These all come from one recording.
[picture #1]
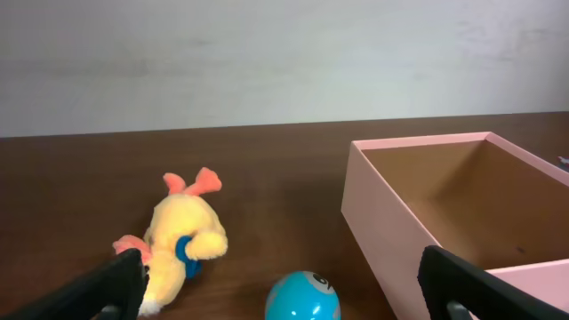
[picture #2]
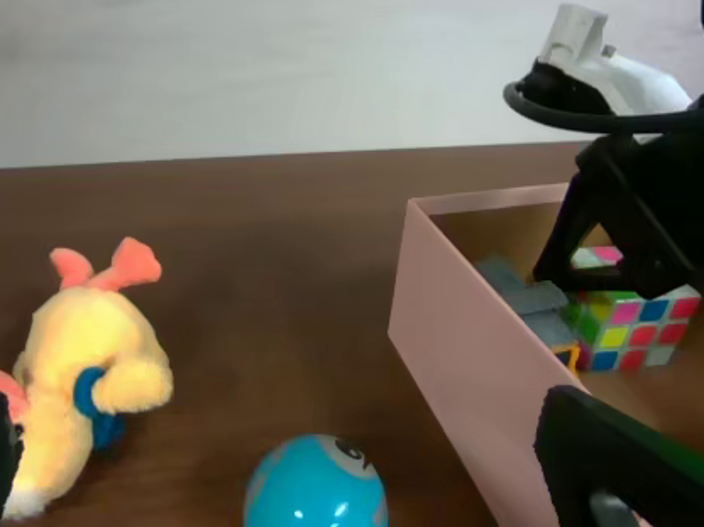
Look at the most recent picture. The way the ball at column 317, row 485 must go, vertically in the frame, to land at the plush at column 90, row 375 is up.
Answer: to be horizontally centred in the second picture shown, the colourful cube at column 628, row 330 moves left.
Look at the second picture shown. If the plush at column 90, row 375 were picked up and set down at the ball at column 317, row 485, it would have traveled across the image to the right.
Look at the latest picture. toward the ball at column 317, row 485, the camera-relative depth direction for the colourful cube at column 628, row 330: closer
